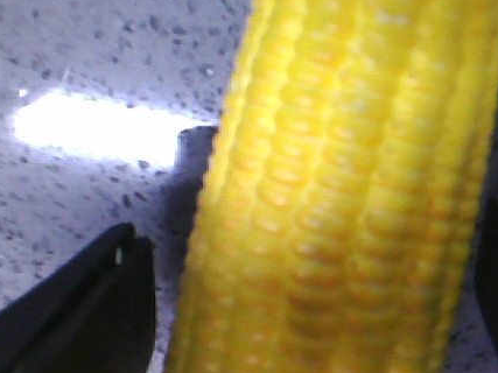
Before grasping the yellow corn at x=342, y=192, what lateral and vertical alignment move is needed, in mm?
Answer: 4 mm to the right, 27 mm up
